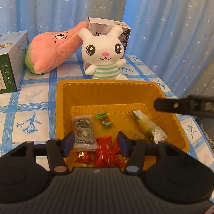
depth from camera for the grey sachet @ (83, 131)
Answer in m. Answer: 0.230 meters.
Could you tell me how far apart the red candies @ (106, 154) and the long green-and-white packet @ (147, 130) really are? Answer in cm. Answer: About 12.2 centimeters.
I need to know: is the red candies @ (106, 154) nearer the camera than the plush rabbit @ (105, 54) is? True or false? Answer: true
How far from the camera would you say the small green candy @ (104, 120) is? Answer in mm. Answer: It's about 277 millimeters away.
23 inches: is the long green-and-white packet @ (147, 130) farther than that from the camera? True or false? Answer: false
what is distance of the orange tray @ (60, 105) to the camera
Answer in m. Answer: Somewhere near 0.216 meters.
